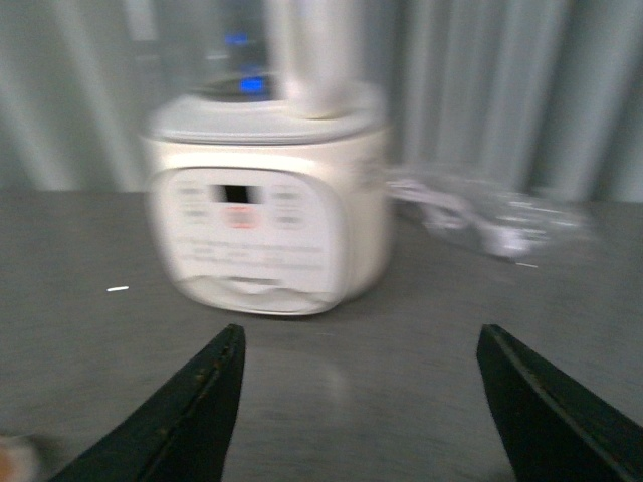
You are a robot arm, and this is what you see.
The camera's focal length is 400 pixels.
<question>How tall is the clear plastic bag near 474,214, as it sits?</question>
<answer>49 millimeters</answer>
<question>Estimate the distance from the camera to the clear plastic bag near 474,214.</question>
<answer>455 millimeters</answer>
